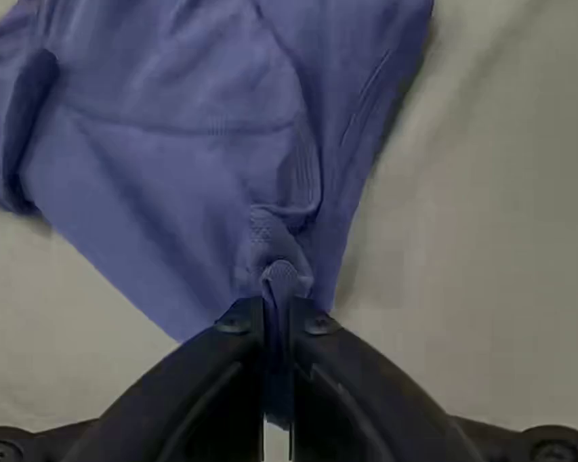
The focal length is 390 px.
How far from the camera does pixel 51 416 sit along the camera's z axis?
0.610ft

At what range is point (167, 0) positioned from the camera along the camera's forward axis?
157 millimetres

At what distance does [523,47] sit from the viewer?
0.485ft

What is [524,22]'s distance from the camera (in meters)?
0.148

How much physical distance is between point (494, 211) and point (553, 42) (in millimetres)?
93

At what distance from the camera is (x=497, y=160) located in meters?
0.147

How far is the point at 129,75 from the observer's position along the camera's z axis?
0.512ft

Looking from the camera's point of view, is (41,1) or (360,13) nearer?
(360,13)

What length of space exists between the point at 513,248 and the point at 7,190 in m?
0.232

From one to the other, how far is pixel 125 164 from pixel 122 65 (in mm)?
50

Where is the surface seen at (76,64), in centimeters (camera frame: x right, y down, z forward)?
(-10.7, -7.8, 16.0)

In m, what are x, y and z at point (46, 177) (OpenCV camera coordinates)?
(-0.115, -0.020, 0.158)

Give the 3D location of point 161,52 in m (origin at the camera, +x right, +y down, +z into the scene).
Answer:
(-0.058, -0.078, 0.153)

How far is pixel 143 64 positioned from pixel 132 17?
0.030 meters

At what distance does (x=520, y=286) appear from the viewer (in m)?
0.140

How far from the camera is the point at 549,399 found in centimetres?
13.2

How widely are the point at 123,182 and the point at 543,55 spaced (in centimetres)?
20.2

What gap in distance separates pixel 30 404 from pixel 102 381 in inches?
2.60

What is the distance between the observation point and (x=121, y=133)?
6.08 inches
